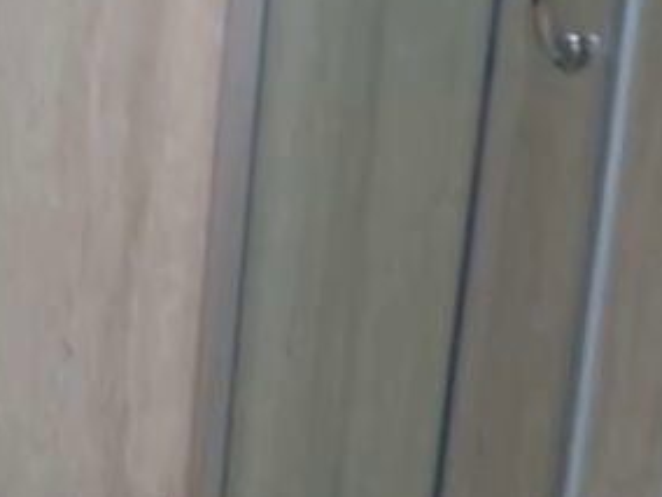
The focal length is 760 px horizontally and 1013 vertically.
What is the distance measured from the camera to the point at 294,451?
2.657ft

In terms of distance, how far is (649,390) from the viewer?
1259 mm

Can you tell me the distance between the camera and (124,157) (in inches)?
30.64

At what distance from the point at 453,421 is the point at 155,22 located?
0.447m

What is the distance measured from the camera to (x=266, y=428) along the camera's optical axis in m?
0.844

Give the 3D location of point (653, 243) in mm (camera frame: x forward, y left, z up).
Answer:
(1216, -515, 5)

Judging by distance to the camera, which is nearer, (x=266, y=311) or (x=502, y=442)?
(x=502, y=442)

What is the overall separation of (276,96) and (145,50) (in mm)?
139

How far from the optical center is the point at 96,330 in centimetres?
78.6

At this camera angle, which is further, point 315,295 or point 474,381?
point 315,295

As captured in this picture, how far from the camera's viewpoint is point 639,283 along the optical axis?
121.7 centimetres

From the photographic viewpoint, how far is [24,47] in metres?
0.717

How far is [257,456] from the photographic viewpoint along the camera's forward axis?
84.7 cm

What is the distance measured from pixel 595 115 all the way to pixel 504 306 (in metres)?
0.109

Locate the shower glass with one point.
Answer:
(493,176)

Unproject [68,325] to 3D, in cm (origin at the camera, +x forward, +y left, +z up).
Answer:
(77.2, 26.8, -5.9)

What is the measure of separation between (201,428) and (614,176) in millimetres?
521

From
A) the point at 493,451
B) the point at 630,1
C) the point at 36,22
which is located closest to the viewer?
the point at 630,1
